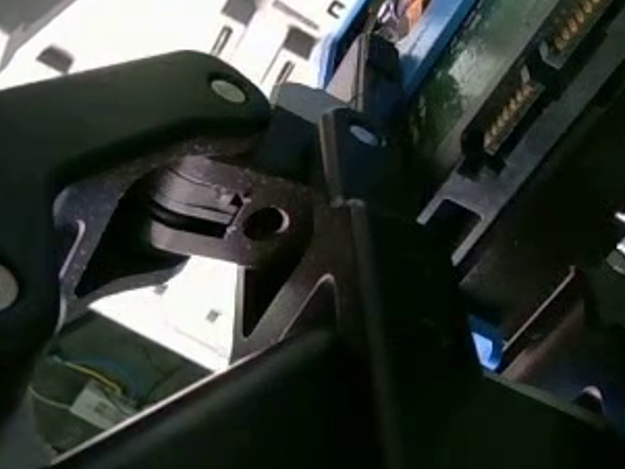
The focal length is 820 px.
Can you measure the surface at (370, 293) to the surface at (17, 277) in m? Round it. I'd say 0.03 m.
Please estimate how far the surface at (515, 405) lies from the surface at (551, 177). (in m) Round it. My estimate is 0.04 m.
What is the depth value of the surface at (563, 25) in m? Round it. It's roughly 0.11 m from the lens.
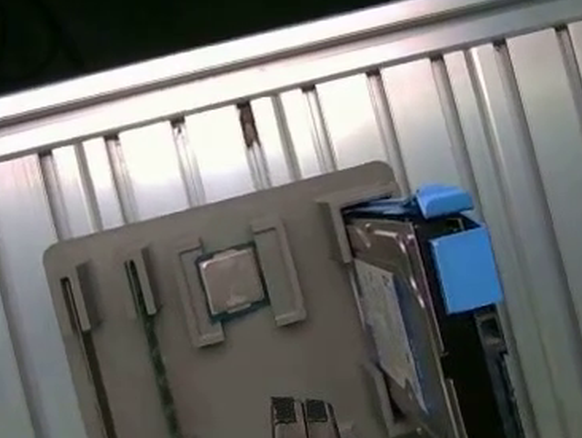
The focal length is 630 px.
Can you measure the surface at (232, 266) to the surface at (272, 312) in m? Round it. I'd say 0.04 m.
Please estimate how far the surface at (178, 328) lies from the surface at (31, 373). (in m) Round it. My estimate is 0.09 m.
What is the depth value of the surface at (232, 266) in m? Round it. It's roughly 0.35 m from the lens.
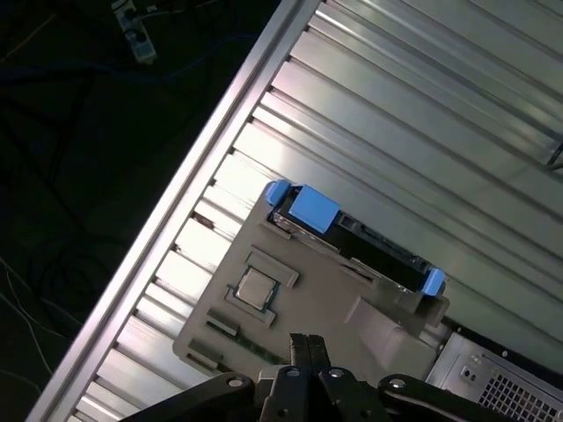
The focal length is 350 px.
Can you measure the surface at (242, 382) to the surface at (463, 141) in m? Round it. I'd say 0.37 m.
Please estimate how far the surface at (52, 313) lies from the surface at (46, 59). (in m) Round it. My estimate is 0.87 m.
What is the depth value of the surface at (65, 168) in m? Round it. It's roughly 1.17 m from the lens.
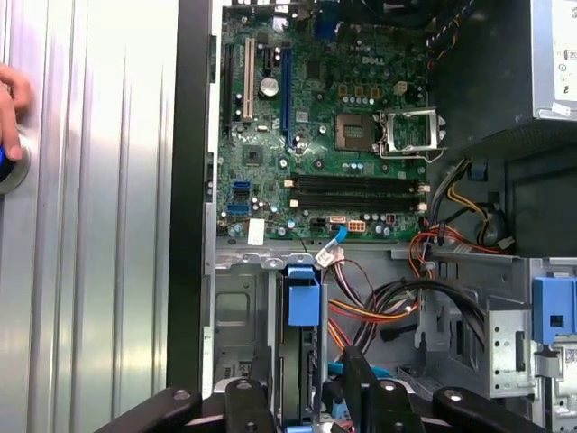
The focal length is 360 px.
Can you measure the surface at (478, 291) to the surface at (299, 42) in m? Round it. I'd say 0.31 m.
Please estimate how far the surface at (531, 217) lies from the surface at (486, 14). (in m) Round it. My estimate is 0.21 m.
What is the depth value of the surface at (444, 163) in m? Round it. It's roughly 0.42 m from the lens.
